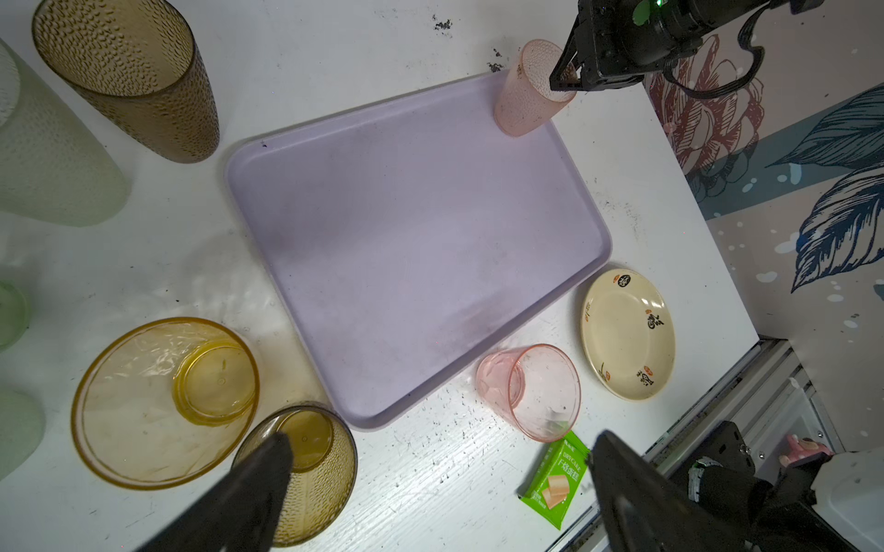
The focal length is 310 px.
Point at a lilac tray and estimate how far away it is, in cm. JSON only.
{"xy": [425, 225], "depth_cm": 33.7}
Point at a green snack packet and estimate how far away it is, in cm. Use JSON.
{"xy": [548, 497], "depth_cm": 31.1}
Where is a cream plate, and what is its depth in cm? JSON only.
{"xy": [627, 332], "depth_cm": 40.2}
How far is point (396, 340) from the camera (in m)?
0.303
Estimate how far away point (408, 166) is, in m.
0.343
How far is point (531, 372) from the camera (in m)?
0.321
